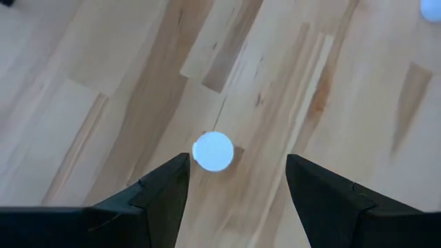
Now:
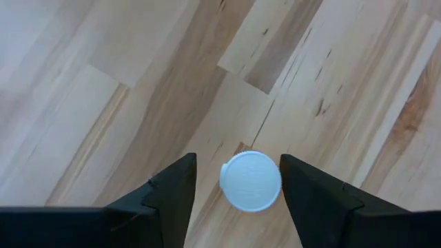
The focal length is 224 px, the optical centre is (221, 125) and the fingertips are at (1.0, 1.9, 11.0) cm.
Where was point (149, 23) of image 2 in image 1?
[120, 41]
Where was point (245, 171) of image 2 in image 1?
[211, 145]
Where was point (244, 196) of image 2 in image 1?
[210, 162]
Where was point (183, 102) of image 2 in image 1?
[155, 105]
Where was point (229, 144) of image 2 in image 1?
[196, 133]
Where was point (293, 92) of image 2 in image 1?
[238, 90]
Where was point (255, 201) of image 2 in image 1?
[218, 165]
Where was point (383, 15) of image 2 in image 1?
[295, 32]
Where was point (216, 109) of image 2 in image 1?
[182, 108]
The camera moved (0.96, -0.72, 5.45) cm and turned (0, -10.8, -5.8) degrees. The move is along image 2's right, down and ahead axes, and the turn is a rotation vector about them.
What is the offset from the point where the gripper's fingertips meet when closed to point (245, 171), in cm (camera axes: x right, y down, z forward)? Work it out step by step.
Same point in image 1: (211, 145)
Lens distortion: small
Corrected for the turn = (211, 145) rotated by (0, 10.8, 5.8) degrees = (251, 146)
Parallax in y = 146 - 171 = -25 px
Pixels from centre = 146 - 125 = 21 px
Depth = (focal length * move down - pixels from centre * move ahead) / parallax = (224 * (-0.72) - 21 * 5.45) / (-25) = (-161.28 - 114.45) / (-25) = -275.73 / (-25) = 11.0 cm
Right of the camera = (x - centre x) * depth / focal length = (245 - 221) * 11.0 / 224 = 1.2 cm
Down from the camera = (y - centre y) * depth / focal length = (171 - 125) * 11.0 / 224 = 2.3 cm
From the fingertips = (right, down, depth) - fingertips = (1.2, 2.3, 11.0) - (1.0, 1.9, 11.0) = (0.2, 0.4, 0.0) cm
Is that point where the fingertips would close? yes
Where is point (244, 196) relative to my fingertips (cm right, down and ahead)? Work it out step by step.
Same point in image 1: (210, 162)
Lens distortion: small
Corrected for the turn = (210, 162) rotated by (0, 10.8, 5.8) degrees = (249, 163)
Parallax in y = 163 - 196 = -33 px
Pixels from centre = 163 - 125 = 38 px
Depth = (focal length * move down - pixels from centre * move ahead) / parallax = (224 * (-0.72) - 38 * 5.45) / (-33) = (-161.28 - 207.1) / (-33) = -368.38 / (-33) = 11.2 cm
Right of the camera = (x - centre x) * depth / focal length = (244 - 221) * 11.2 / 224 = 1.1 cm
Down from the camera = (y - centre y) * depth / focal length = (196 - 125) * 11.2 / 224 = 3.5 cm
From the fingertips = (right, down, depth) - fingertips = (1.1, 3.5, 11.2) - (1.0, 1.9, 11.0) = (0.1, 1.6, 0.2) cm
Is that point where the fingertips would close? maybe
